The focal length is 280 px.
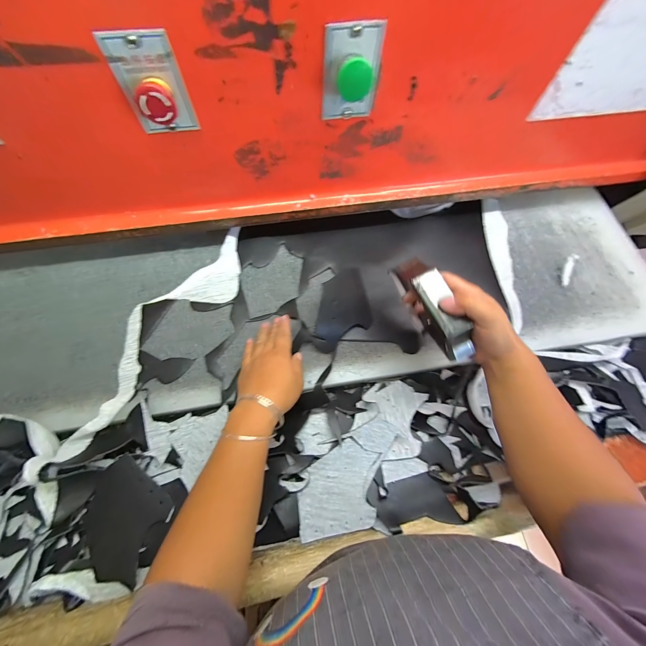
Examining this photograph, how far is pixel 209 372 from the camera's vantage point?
428mm

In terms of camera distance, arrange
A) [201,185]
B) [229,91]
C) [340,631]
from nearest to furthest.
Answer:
[340,631] → [229,91] → [201,185]

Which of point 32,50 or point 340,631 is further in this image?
point 32,50

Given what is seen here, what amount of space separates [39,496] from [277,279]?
41.3cm

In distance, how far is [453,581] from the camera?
0.201 metres

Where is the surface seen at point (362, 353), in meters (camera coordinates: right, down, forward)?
(0.064, 0.049, 0.450)

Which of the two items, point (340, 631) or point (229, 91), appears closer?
point (340, 631)

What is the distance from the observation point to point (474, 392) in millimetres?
408

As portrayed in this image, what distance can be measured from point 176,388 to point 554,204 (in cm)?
80.1

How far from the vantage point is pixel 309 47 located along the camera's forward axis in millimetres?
286

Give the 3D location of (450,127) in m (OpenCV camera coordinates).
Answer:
(0.182, -0.278, 0.400)

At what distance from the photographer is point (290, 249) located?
511 mm

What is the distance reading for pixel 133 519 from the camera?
0.351m

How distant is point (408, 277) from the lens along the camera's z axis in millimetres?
366

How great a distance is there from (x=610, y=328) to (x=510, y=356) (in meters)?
0.330

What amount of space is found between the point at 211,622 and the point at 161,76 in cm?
51.1

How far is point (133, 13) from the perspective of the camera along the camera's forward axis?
24.2 centimetres

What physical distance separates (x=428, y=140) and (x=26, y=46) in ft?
1.468

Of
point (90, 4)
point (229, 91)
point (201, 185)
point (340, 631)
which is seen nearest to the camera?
point (340, 631)

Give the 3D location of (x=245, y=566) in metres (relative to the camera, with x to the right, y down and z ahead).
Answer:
(-0.079, 0.249, 0.287)

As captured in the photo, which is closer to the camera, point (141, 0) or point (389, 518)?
point (141, 0)

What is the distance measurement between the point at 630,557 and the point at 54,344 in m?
0.700

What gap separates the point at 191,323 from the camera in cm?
45.4
